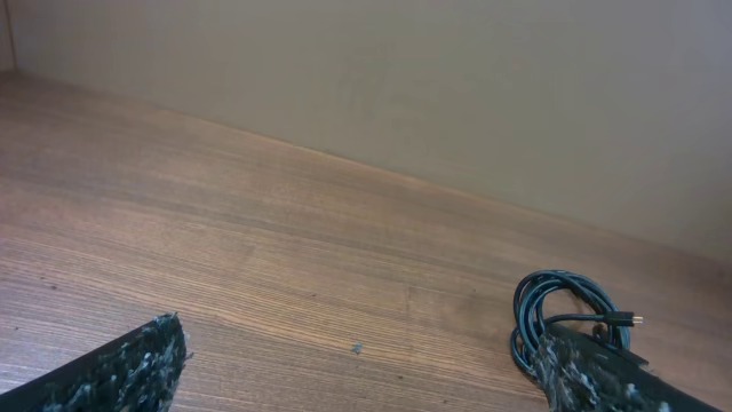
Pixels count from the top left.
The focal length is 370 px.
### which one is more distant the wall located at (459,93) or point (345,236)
Probably the wall located at (459,93).

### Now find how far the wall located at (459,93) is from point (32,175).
Close to 53.9 centimetres.

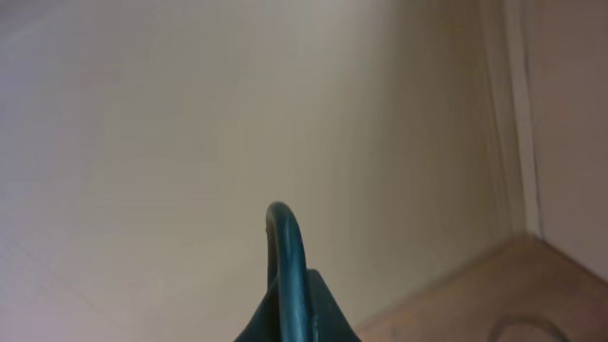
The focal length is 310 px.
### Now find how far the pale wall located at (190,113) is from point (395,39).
Close to 30.2 centimetres.

